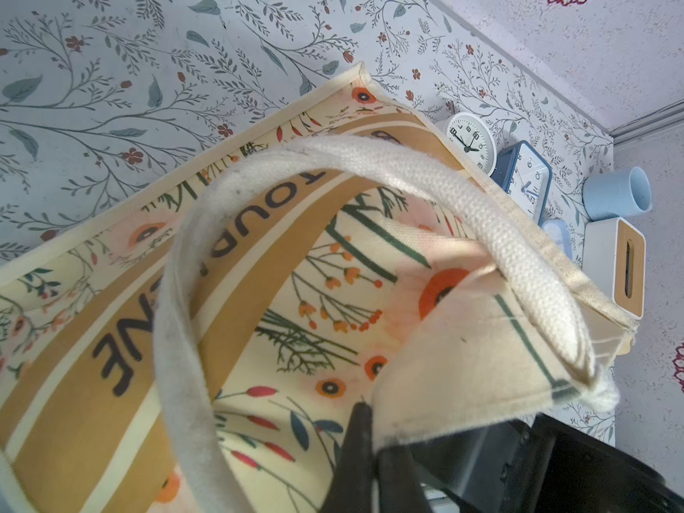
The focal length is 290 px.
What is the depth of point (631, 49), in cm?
55.4
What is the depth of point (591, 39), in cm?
54.5
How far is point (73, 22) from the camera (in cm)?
26.6
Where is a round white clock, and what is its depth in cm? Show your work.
Pixel: (464, 127)
Opposite edges: (452, 116), (496, 159)
Span in pixels = sqrt((496 - 452)**2 + (159 - 116)**2) = 62 px
Actual span ~ 9.3 cm
Depth = focal length * actual span / span in pixels = 290 * 9.3 / 62 = 43.5 cm
